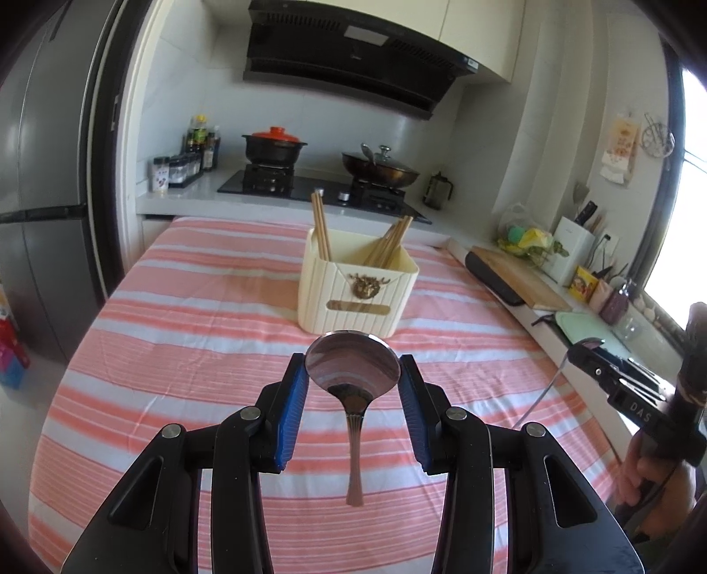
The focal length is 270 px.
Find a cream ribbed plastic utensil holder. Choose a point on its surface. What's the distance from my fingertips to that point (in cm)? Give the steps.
Where the fingertips would meet: at (350, 363), depth ≈ 13.1 cm
Cream ribbed plastic utensil holder: at (327, 303), depth ≈ 38.0 cm
Ahead = object depth − fingertip depth = 38.0 − 13.1 = 24.9 cm
Right of the fingertips ≈ -3.3 cm
Down from the fingertips ≈ -1.9 cm
Total distance = √(ahead² + right² + down²) = √(24.9² + (-3.3)² + (-1.9)²) = 25.2 cm
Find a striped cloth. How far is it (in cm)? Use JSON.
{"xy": [197, 327], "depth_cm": 34.6}
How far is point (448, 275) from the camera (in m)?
0.725
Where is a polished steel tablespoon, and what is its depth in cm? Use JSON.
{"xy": [352, 365], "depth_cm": 11.7}
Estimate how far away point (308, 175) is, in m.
1.206
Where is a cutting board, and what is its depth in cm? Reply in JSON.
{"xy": [519, 276], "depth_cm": 67.4}
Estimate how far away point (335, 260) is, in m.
0.470
